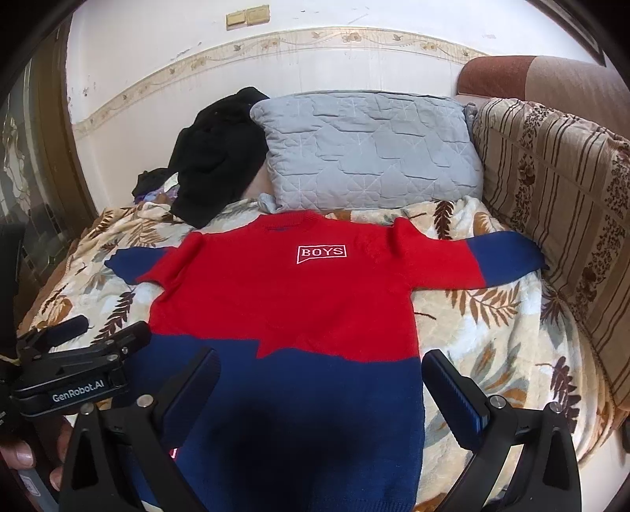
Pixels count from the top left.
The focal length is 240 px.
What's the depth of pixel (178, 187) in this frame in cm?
Roughly 70 centimetres.

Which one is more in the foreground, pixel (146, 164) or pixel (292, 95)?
Pixel (292, 95).

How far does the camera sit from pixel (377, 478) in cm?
Roughly 16 centimetres.

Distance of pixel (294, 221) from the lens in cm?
Roughly 50 centimetres.

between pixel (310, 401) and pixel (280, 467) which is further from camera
Pixel (310, 401).

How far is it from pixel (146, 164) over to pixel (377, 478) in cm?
Roughly 133 centimetres.

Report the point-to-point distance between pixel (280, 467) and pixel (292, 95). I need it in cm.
Roughly 75 centimetres.

